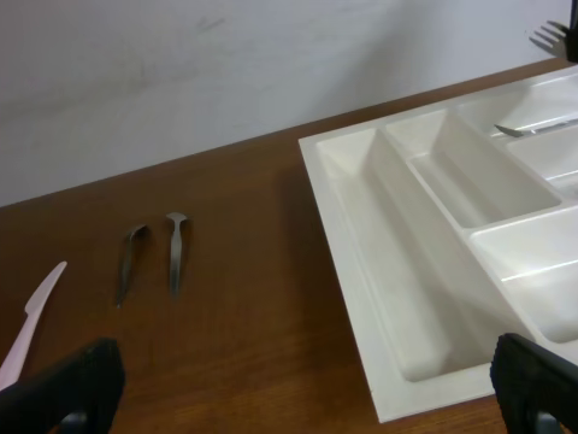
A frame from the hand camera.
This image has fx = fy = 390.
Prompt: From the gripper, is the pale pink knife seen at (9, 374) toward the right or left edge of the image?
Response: left

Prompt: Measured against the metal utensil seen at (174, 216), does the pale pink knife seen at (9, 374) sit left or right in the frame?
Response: left

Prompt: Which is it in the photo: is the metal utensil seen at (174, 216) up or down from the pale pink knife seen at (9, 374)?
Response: up

